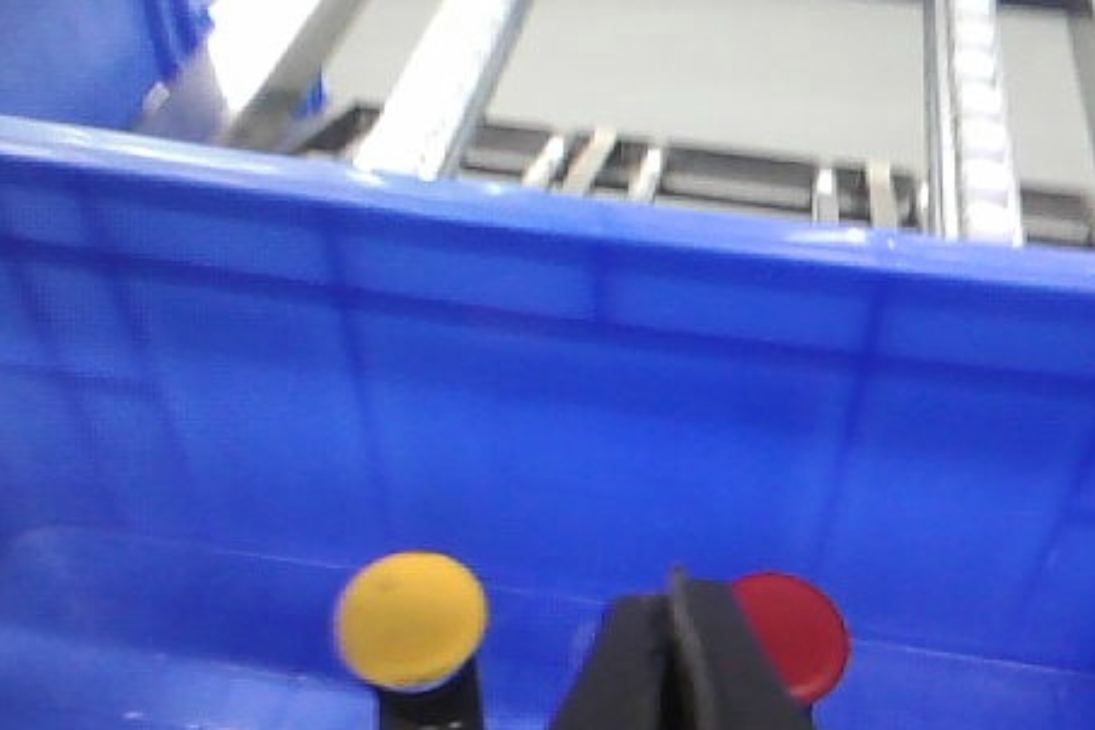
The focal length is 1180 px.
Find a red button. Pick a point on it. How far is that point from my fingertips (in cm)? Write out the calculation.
Where the fingertips would meet: pixel (671, 678), depth ≈ 11.7 cm
Red button: pixel (803, 629), depth ≈ 29.8 cm
Ahead = object depth - fingertip depth = 29.8 - 11.7 = 18.1 cm
Right of the fingertips ≈ 3.4 cm
Down from the fingertips ≈ 3.7 cm
Distance = √(ahead² + right² + down²) = √(18.1² + 3.4² + 3.7²) = 18.8 cm
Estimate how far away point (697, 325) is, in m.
0.293
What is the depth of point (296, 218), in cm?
28.8
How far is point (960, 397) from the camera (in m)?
0.298
